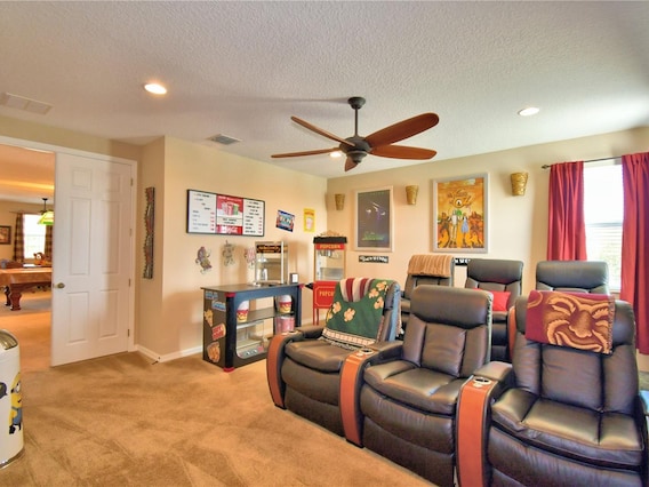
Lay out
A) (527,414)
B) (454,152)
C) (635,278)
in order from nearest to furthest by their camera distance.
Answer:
1. (527,414)
2. (635,278)
3. (454,152)

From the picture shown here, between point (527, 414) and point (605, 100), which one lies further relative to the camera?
point (605, 100)

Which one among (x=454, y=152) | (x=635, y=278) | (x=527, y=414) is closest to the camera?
(x=527, y=414)

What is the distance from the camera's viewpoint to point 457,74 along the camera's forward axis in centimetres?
249

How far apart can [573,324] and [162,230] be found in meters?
3.94

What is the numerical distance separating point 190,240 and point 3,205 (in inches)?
362

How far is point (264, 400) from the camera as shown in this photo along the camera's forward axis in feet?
9.80

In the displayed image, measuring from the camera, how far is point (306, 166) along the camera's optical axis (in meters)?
5.27

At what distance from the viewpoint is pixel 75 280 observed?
3.85 meters

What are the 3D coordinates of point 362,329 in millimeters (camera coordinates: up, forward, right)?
(-727, 2847, 324)

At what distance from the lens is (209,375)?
3.54m

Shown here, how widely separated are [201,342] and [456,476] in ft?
11.0

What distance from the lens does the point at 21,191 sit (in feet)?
26.3

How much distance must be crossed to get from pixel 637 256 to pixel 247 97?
4103 mm

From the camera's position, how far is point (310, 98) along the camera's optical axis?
291 cm

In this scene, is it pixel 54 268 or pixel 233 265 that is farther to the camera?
pixel 233 265

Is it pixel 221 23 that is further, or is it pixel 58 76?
pixel 58 76

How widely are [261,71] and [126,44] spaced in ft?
2.78

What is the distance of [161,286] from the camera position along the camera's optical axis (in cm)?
394

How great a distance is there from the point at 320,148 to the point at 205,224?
5.75 feet

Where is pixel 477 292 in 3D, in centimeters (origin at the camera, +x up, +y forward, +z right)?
(-35, 243, 110)

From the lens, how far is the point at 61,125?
11.8 ft

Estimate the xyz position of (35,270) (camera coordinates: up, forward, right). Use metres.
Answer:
(-0.58, 7.43, -6.26)
